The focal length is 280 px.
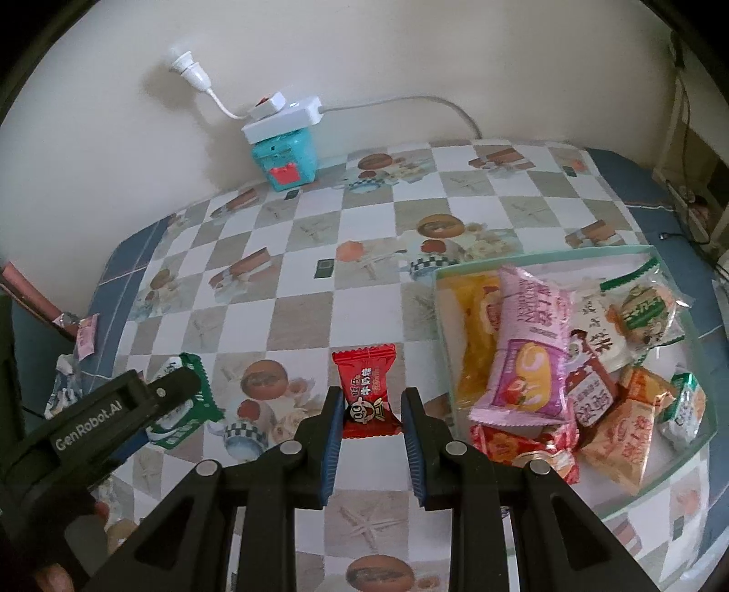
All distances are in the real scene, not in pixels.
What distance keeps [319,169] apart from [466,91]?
0.871 ft

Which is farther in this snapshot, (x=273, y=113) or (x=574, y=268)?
(x=273, y=113)

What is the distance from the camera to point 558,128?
314mm

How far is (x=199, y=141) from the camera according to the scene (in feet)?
1.119

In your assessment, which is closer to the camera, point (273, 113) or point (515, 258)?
point (515, 258)

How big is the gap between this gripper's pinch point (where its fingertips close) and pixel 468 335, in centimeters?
10.0

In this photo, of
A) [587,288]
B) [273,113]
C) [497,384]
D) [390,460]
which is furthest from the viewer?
[273,113]

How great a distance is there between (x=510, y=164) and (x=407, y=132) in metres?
0.167

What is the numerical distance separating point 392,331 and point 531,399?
133 millimetres

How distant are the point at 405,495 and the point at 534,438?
0.331 ft

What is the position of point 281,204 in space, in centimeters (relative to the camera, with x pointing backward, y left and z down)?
(-36.7, 12.8, -16.9)

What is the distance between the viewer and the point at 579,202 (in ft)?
0.875

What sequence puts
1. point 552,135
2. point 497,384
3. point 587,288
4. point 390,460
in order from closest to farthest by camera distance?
point 497,384 → point 390,460 → point 587,288 → point 552,135

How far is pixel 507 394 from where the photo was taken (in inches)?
5.37

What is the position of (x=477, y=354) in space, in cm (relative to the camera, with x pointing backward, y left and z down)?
(-18.4, -7.5, 2.4)

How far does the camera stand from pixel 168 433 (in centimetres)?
13.3

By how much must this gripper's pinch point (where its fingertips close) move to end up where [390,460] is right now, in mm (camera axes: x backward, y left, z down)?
(-62, -15, 68)

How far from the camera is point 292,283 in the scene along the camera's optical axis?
289 millimetres

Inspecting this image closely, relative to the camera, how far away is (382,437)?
0.200 metres

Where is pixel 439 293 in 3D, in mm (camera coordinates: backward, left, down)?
(-216, -55, -22)

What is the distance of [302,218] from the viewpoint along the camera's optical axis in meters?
0.338

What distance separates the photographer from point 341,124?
35.2 centimetres

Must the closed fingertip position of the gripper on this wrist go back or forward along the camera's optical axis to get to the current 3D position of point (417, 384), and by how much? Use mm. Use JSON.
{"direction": "forward", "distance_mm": 85}

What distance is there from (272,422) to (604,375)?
0.269 m

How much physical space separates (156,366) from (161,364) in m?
0.011

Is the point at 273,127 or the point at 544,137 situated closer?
the point at 273,127

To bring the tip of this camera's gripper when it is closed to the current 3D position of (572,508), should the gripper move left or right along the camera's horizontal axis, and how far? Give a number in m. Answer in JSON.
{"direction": "right", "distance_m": 0.050}
